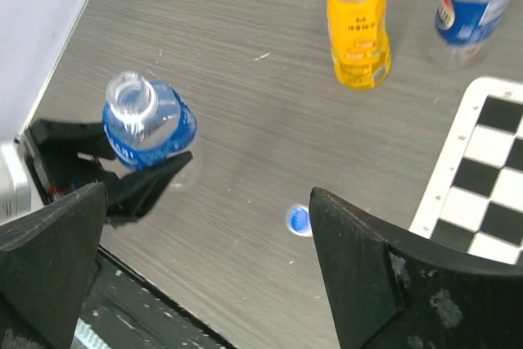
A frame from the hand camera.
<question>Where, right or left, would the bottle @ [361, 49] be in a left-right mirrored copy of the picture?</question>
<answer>left</answer>
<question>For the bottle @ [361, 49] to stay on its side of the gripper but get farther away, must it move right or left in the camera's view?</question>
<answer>right</answer>
